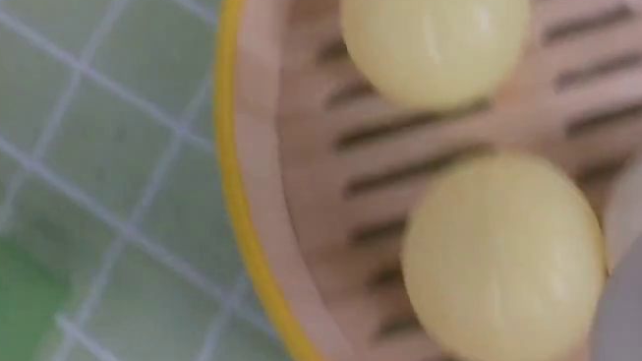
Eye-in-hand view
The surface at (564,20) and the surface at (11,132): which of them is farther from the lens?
The surface at (11,132) is the farther one.
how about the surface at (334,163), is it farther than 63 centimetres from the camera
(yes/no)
no
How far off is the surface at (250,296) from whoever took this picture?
Roughly 32.7 centimetres from the viewpoint.
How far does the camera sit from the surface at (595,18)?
The surface at (595,18) sits about 26.7 centimetres away.
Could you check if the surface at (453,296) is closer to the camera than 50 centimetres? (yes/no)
yes
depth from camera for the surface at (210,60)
About 35.0 centimetres.
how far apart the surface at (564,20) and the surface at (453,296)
Just about 9.5 centimetres.
